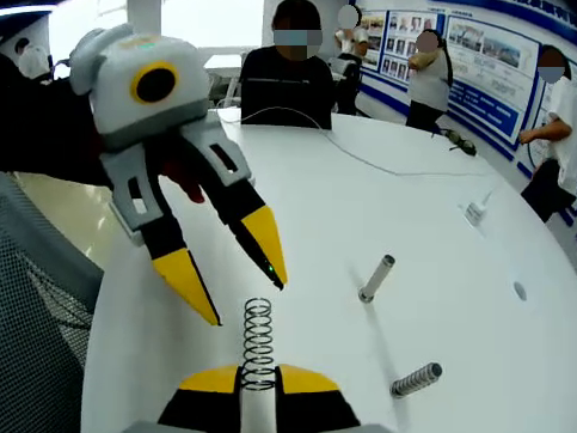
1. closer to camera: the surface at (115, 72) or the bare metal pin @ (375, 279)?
surface at (115, 72)
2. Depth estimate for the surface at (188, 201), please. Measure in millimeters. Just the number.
322
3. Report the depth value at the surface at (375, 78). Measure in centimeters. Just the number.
333.3
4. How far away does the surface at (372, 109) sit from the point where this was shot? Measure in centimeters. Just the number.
360.0
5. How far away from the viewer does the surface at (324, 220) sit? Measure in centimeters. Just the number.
32.5
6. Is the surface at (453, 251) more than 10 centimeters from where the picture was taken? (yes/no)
Yes.
